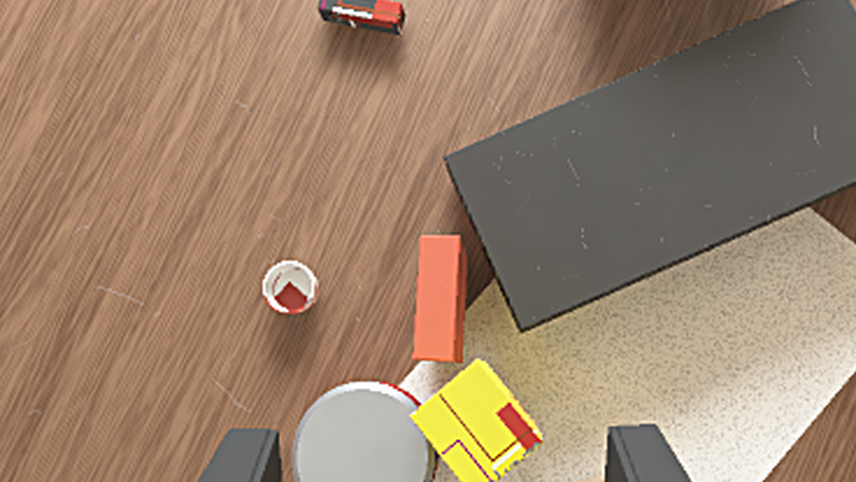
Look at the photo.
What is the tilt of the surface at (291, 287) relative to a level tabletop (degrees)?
1 deg
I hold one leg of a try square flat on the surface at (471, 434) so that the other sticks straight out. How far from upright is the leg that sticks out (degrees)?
0 deg
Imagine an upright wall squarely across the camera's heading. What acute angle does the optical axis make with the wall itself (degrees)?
11 deg
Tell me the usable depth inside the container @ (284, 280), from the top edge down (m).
0.016 m
